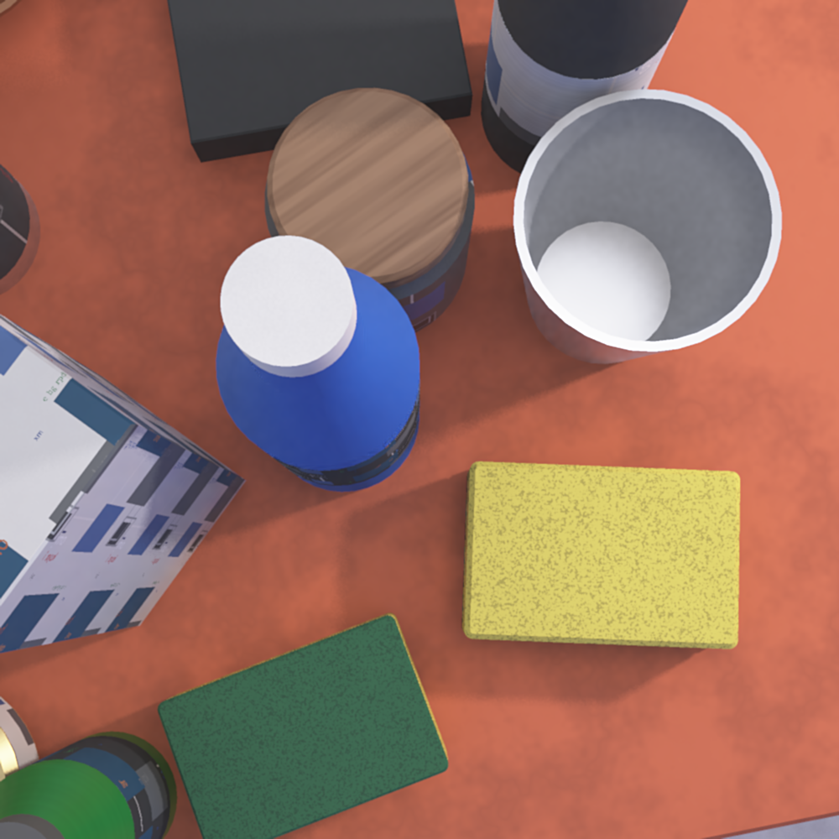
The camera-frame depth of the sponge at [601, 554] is 0.496 m.
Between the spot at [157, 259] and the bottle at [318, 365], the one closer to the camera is the bottle at [318, 365].
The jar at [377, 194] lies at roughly 0.441 m from the camera.
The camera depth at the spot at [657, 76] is 0.550 m.
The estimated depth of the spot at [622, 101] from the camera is 0.436 m.
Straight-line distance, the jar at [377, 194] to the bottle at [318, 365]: 0.142 m.
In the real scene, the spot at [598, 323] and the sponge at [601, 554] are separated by 0.096 m, point to point.
